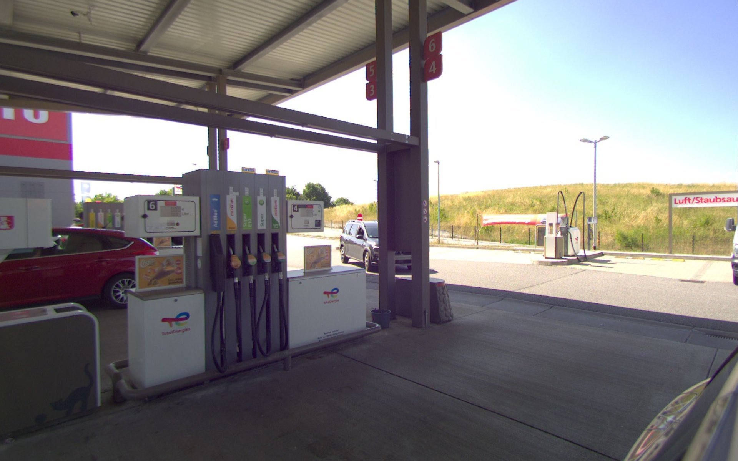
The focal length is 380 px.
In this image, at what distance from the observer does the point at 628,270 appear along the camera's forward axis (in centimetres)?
1190

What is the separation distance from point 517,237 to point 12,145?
38500 mm

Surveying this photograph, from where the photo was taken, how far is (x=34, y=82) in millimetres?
3164

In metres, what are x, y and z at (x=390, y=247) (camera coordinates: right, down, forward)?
(0.42, 0.34, 6.09)

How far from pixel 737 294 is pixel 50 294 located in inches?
518

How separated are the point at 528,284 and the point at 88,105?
9074 mm

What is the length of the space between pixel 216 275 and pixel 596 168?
60.8ft

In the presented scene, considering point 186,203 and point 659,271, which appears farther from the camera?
point 659,271

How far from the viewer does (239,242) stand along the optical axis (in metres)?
3.85

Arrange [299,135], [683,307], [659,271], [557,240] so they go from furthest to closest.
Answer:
[557,240] → [659,271] → [683,307] → [299,135]

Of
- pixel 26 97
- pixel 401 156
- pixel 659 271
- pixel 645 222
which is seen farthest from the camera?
pixel 645 222

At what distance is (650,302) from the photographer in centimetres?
731

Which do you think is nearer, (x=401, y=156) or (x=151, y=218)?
(x=151, y=218)

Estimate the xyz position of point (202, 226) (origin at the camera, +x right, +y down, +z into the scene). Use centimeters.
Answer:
(-153, 0, 360)

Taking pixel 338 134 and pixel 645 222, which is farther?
pixel 645 222

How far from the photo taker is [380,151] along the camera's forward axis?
6.07 metres

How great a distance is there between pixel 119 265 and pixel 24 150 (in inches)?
903

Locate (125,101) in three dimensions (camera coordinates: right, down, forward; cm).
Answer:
(-227, -114, 362)

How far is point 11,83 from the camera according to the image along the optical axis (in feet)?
10.0

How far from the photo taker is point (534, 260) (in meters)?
13.9

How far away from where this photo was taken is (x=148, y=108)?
3744 mm

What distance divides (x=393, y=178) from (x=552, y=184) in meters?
64.5

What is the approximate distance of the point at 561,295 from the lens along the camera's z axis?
26.0 feet
